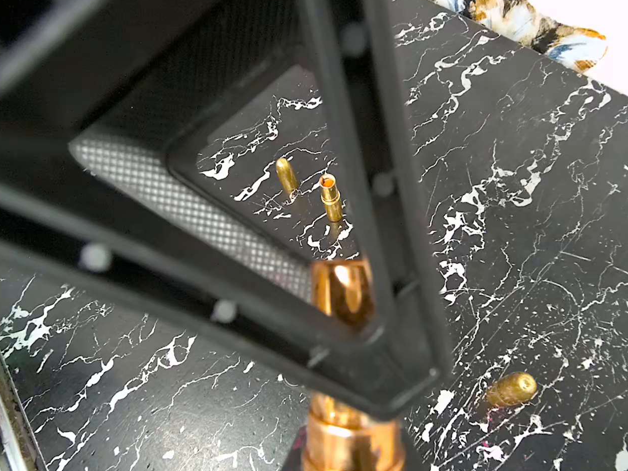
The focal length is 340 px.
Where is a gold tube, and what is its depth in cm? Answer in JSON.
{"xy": [329, 186], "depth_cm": 33.3}
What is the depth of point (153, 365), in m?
0.33
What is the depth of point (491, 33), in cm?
49.1
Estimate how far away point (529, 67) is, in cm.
45.4
